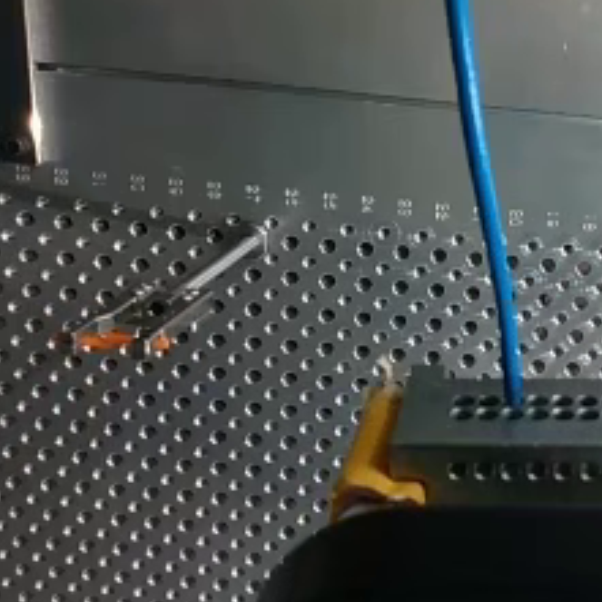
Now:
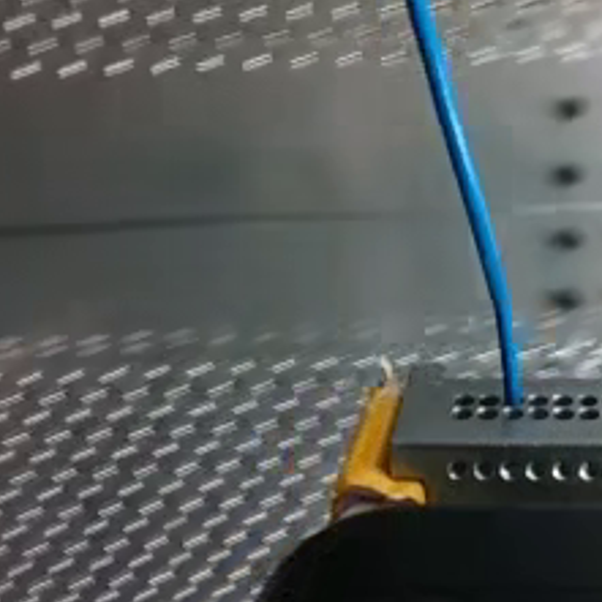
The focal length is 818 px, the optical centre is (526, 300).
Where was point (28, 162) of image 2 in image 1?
[381, 39]
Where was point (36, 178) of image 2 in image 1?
[385, 55]
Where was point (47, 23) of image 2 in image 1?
out of view
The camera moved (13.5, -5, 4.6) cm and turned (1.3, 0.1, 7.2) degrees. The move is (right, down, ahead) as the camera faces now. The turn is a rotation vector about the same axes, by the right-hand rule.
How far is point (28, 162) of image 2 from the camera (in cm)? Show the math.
Match in image 1: (381, 39)
Lens distortion: small
With the camera's turn undone = (381, 39) rotated by (-1.3, -0.1, -7.2) degrees = (350, 79)
Disparity in x = 350 - 28 = 322 px
Pixels from centre = 350 - 526 = -176 px
Depth = (focal length * move right - pixels from centre * move ahead) / disparity = (818 * 13.5 - (-176) * 4.6) / 322 = (11043 - (-809.6)) / 322 = 11852.6 / 322 = 36.8 cm
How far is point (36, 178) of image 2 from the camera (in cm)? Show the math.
Match in image 1: (385, 55)
Lens distortion: small
With the camera's turn undone = (385, 55) rotated by (-1.3, -0.1, -7.2) degrees = (356, 94)
Disparity in x = 356 - 36 = 320 px
Pixels from centre = 356 - 526 = -170 px
Depth = (focal length * move right - pixels from centre * move ahead) / disparity = (818 * 13.5 - (-170) * 4.6) / 320 = (11043 - (-782)) / 320 = 11825 / 320 = 37.0 cm
